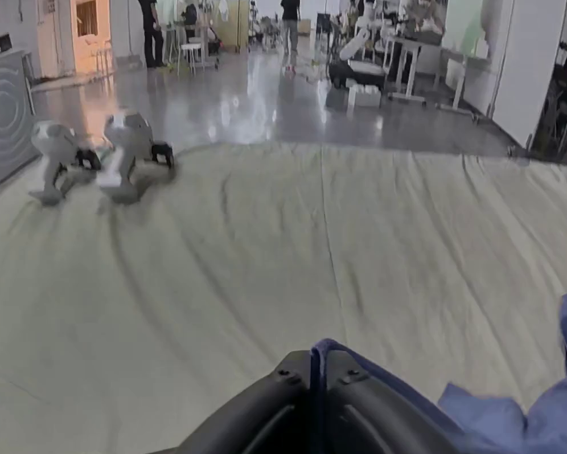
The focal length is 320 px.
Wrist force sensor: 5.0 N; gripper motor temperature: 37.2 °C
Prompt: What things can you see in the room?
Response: I can see a pale cloth-covered surface, blue fabric, a dark gripper, two small white-and-black devices, a shiny floor, people, tables and stools.

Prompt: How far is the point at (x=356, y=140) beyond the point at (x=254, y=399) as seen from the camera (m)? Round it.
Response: by 2.4 metres

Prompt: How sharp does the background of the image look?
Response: Somewhat blurry

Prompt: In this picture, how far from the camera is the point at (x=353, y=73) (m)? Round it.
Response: Around 3.5 metres.

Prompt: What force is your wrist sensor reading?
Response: 5.0 N

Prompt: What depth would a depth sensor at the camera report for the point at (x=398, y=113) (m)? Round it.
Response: It's roughly 3.1 metres from the lens.

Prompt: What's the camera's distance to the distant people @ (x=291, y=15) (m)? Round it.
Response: Around 5.4 metres.

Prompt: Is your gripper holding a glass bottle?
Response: No, there is no glass bottle in your gripper.

